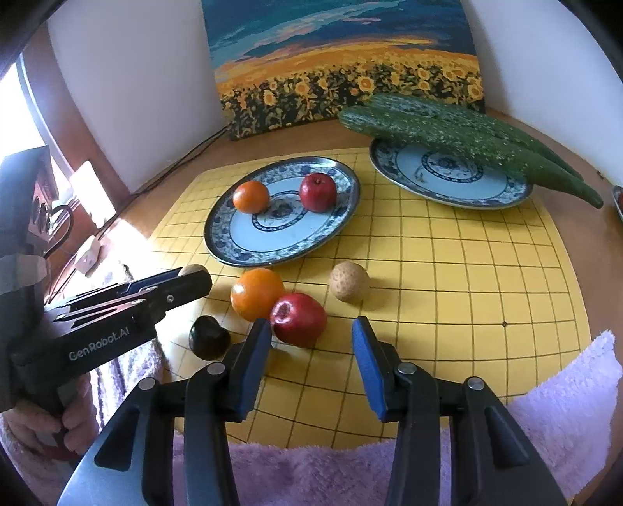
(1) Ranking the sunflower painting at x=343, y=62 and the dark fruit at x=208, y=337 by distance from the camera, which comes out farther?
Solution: The sunflower painting.
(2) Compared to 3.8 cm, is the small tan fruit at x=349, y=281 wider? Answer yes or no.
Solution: No.
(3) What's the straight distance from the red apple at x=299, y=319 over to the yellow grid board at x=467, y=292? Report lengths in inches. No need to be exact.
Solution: 4 in.
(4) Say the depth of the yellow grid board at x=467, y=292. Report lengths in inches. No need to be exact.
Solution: 5 in.
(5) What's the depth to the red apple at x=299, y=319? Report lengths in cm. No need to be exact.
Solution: 12 cm.
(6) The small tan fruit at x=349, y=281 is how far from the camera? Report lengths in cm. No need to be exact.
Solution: 13 cm.
